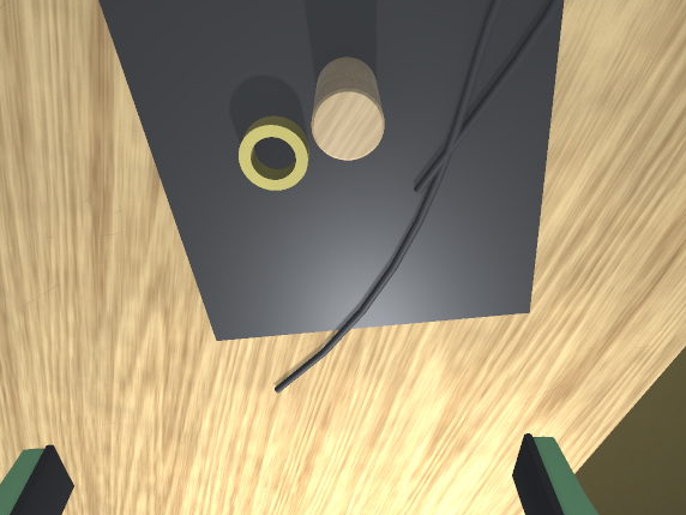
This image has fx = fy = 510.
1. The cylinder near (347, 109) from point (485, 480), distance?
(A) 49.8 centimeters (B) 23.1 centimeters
A
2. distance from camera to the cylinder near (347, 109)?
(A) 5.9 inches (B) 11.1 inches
B
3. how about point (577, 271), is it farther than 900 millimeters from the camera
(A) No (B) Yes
A
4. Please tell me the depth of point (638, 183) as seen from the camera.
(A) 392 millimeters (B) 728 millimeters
A
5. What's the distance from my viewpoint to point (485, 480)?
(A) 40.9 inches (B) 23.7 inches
B
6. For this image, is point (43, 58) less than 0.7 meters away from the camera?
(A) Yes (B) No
A
